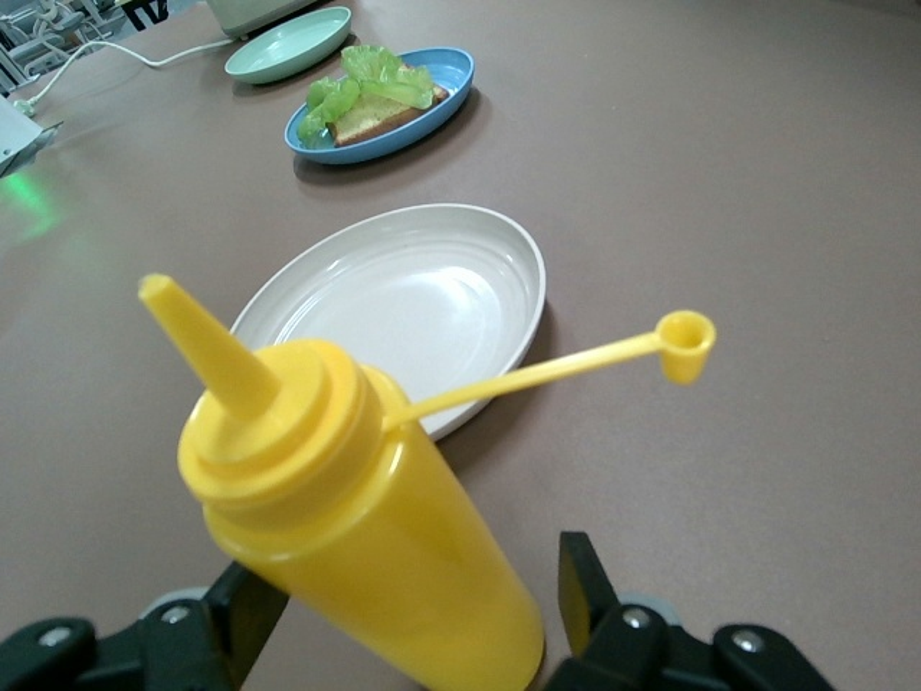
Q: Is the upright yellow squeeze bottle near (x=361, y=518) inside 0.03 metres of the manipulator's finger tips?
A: No.
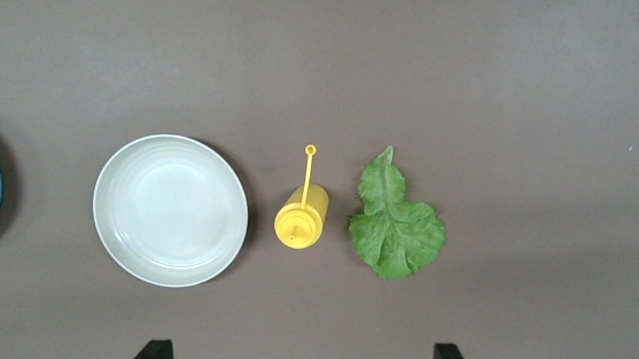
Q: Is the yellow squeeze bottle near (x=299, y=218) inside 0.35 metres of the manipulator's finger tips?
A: Yes.
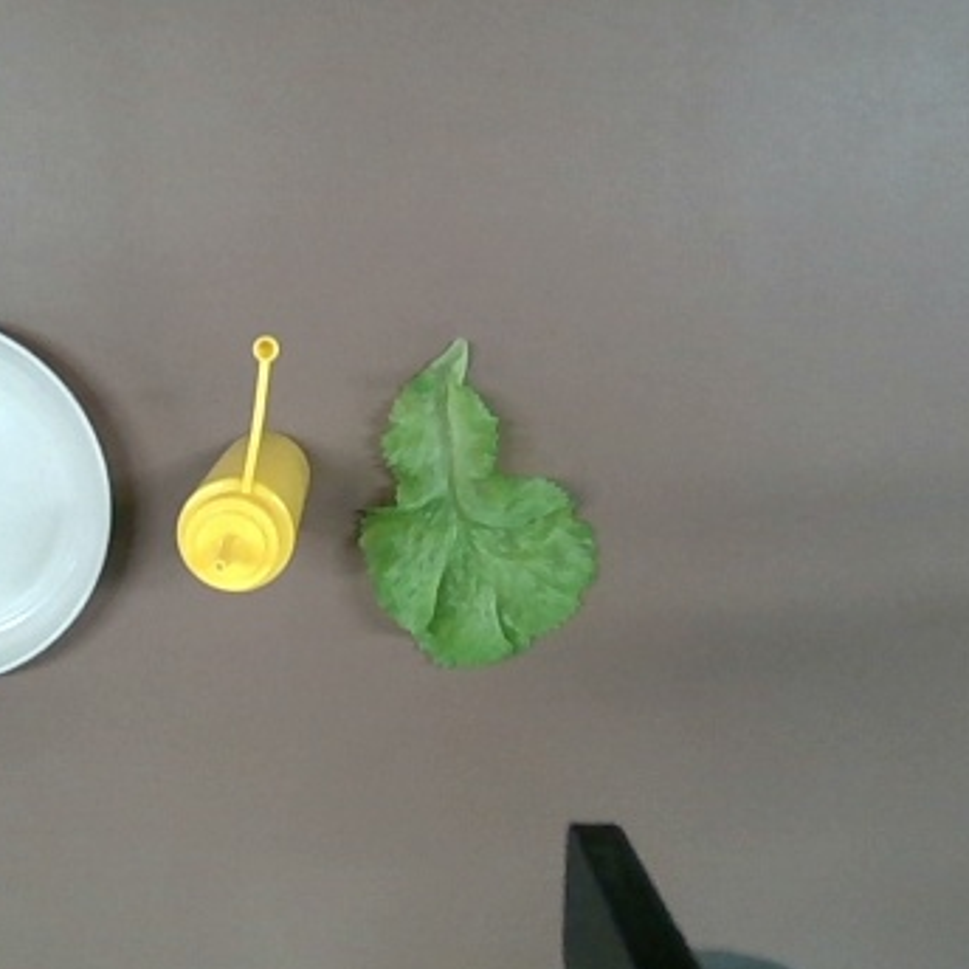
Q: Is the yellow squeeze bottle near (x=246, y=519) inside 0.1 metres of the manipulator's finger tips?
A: No.
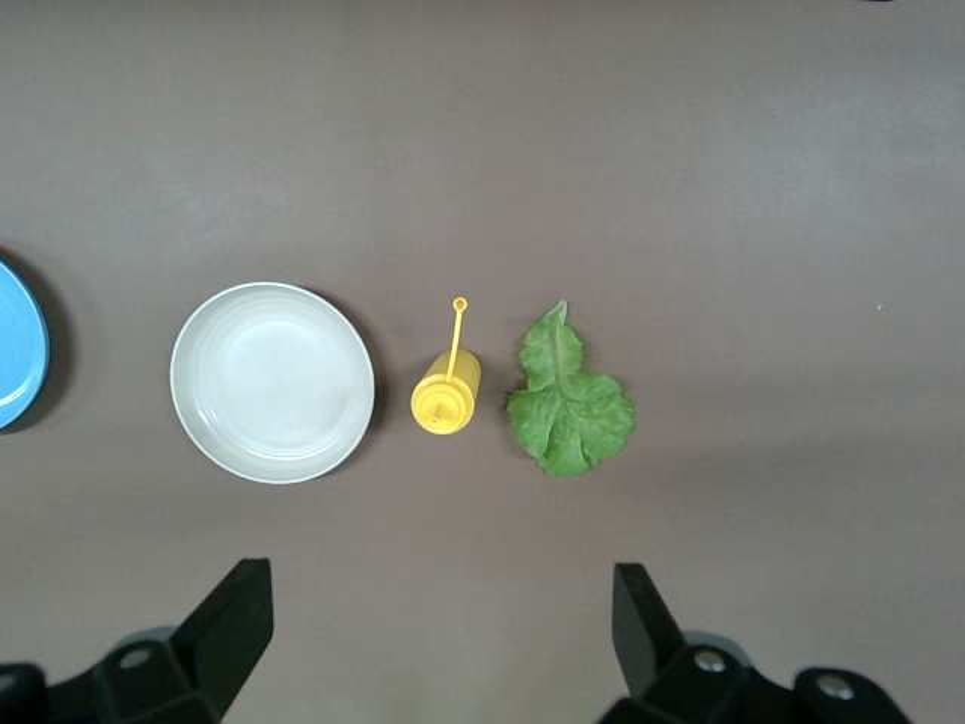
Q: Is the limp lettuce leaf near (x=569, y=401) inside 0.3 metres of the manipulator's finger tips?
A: No.
